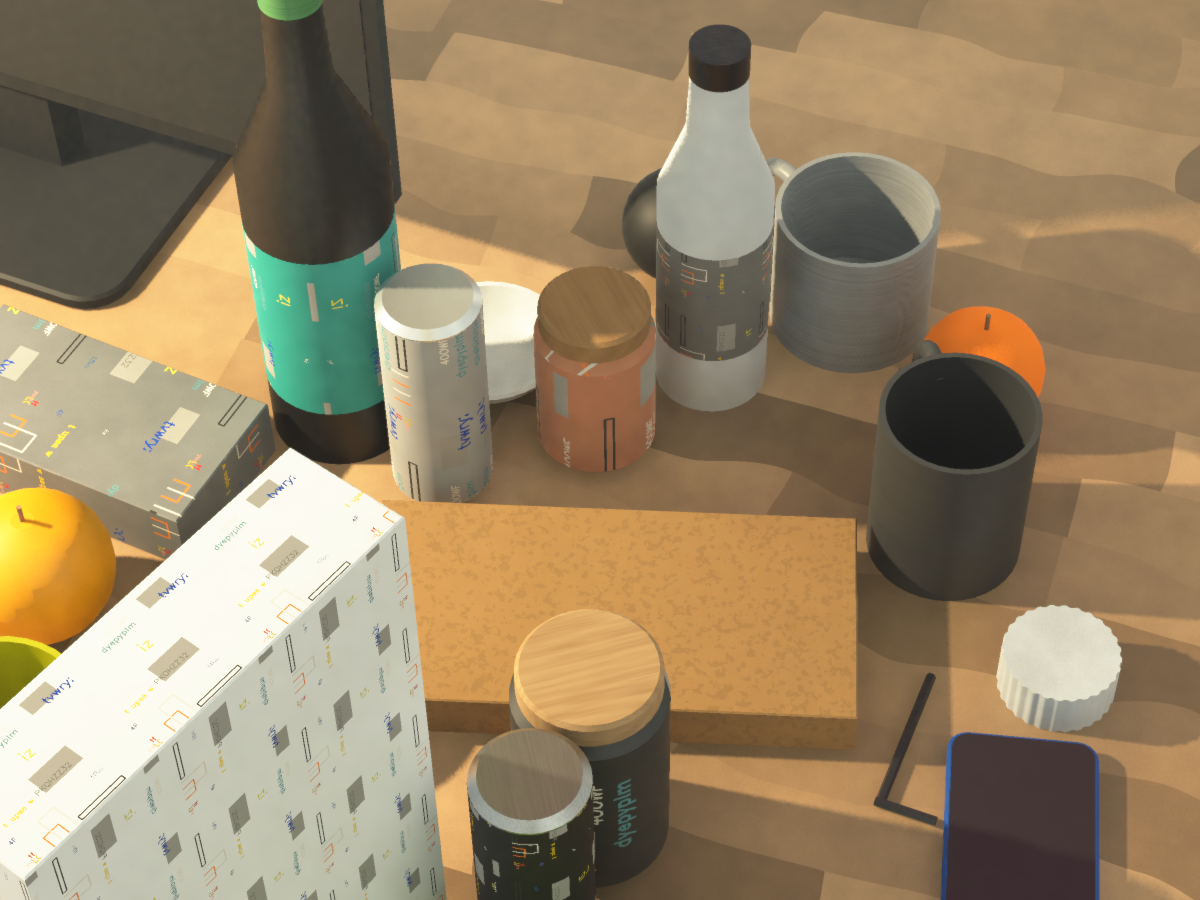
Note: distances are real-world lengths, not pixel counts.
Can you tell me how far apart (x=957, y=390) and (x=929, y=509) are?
0.247 ft

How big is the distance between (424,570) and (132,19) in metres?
0.342

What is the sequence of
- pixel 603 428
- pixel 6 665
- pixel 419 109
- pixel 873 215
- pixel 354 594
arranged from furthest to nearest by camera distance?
pixel 419 109
pixel 873 215
pixel 603 428
pixel 6 665
pixel 354 594

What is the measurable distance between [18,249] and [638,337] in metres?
0.391

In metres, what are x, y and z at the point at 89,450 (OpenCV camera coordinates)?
(-0.262, 0.000, 1.343)

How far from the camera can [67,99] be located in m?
1.461

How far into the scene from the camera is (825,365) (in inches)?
55.99

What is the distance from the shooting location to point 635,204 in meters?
1.433

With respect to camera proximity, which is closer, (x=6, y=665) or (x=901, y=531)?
(x=6, y=665)

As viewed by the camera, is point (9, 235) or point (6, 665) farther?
point (9, 235)

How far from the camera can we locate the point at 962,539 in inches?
50.51

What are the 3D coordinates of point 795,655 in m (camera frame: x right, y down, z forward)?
(0.095, 0.100, 1.266)

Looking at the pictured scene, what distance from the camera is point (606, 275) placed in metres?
1.333

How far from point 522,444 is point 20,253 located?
0.318m

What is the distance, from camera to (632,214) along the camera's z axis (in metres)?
1.434

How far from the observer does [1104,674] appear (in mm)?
1258

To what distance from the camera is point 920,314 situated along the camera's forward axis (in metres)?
1.415
